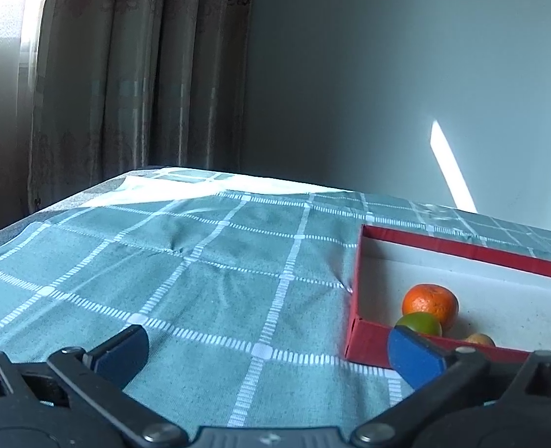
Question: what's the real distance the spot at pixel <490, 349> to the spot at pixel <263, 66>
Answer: 125.7 cm

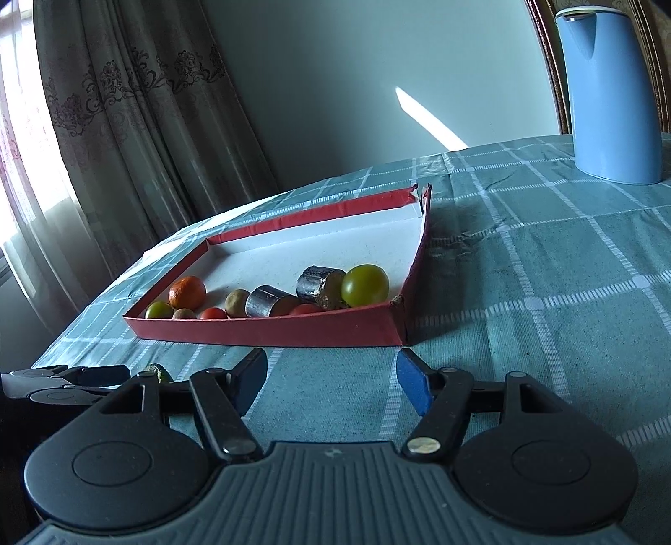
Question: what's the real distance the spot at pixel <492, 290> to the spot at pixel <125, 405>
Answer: 21.2 cm

